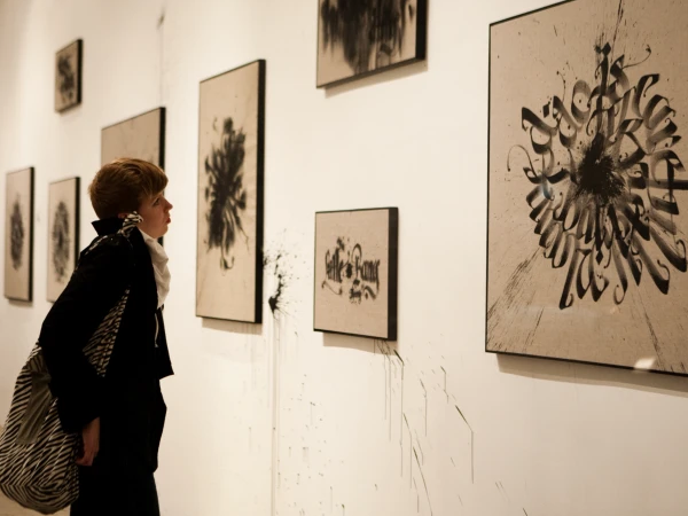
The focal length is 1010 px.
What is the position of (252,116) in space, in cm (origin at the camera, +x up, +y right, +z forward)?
(68, -44, 484)

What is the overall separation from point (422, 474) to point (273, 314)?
1331 mm

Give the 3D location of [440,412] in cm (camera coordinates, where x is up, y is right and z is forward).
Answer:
(-54, 34, 356)

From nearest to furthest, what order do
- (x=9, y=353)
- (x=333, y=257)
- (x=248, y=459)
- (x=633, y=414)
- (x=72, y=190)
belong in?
(x=633, y=414) < (x=333, y=257) < (x=248, y=459) < (x=72, y=190) < (x=9, y=353)

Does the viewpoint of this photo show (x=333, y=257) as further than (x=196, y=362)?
No

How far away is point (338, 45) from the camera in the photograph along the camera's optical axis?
413 centimetres

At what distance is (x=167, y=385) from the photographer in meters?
5.98

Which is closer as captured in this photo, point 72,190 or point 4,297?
point 72,190

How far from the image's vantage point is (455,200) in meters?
3.50

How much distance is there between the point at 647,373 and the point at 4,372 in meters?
7.84

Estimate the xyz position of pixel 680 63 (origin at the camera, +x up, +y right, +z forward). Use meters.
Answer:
(0.50, 0.87, 2.63)

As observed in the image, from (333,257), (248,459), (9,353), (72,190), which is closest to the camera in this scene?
(333,257)

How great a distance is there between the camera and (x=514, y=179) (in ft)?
10.4

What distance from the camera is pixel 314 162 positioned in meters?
4.37

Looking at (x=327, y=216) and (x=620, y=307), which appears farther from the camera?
(x=327, y=216)

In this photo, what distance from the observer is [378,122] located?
3.94 metres

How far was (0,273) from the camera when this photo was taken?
9.56 metres

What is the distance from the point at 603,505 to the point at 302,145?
2.20 m

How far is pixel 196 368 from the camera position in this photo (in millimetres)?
5563

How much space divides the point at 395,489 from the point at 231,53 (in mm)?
2487

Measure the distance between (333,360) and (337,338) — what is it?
0.10 m

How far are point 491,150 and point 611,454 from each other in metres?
1.02

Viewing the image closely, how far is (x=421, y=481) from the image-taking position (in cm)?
365
